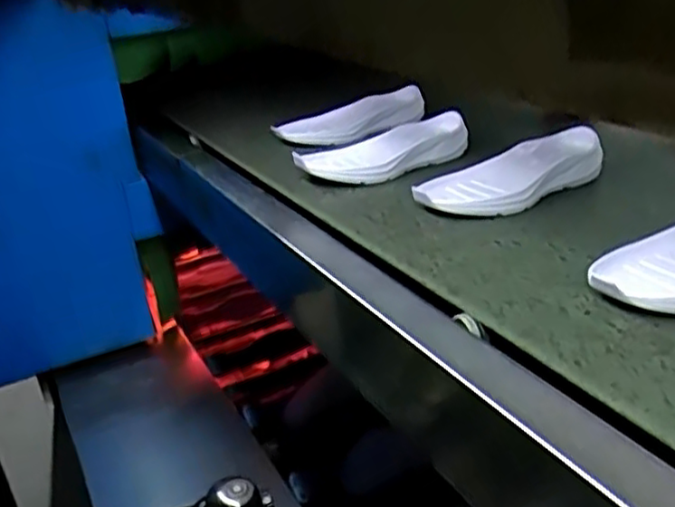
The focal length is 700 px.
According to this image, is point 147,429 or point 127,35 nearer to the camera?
point 127,35

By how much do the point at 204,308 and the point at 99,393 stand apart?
13.08 inches

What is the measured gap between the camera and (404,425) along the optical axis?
2.970 ft

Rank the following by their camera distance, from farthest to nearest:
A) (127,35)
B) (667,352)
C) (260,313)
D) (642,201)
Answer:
(260,313) > (127,35) > (642,201) > (667,352)

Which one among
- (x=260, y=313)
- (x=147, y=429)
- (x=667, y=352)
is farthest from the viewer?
(x=260, y=313)

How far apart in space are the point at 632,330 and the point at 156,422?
74.2 cm

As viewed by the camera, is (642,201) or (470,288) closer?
(470,288)

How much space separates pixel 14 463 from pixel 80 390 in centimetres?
20.2

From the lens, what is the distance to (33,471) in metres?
1.11

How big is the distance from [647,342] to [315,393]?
2.068ft

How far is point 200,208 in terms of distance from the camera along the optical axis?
3.446 feet

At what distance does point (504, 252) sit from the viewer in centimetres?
60.9

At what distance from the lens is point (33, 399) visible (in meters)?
1.06

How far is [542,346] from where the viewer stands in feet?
1.54

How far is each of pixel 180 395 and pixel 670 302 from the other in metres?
0.81

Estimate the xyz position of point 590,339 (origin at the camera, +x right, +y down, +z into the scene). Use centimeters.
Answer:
(17.1, 5.8, 47.3)

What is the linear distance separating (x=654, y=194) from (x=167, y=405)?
2.386 feet

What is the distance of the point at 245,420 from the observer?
1.03 m

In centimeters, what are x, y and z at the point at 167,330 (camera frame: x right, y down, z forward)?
(-29.3, 13.2, 120.9)

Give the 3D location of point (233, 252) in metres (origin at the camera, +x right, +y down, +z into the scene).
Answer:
(-0.162, -0.002, 1.092)

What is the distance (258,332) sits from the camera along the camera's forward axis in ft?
4.27

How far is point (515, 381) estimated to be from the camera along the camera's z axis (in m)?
0.43

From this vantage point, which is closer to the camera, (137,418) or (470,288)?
(470,288)
